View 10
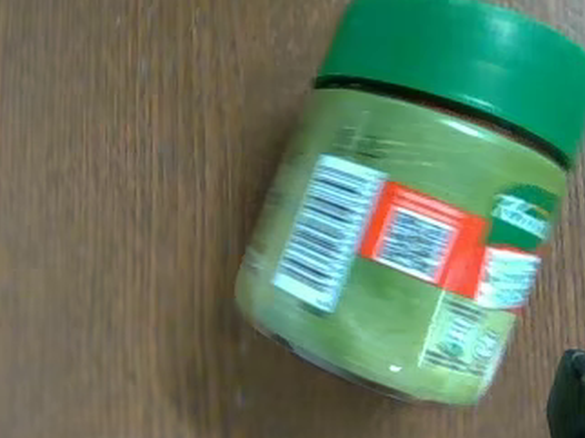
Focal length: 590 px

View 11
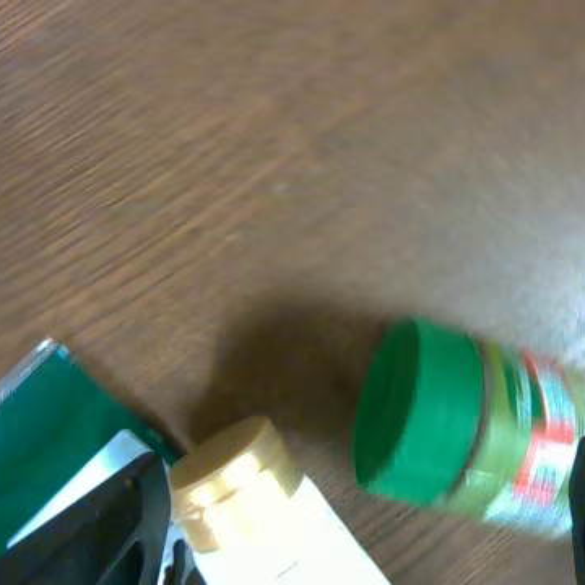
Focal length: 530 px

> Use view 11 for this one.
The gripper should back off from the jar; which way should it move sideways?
left
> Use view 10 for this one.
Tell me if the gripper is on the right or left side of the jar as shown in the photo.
left
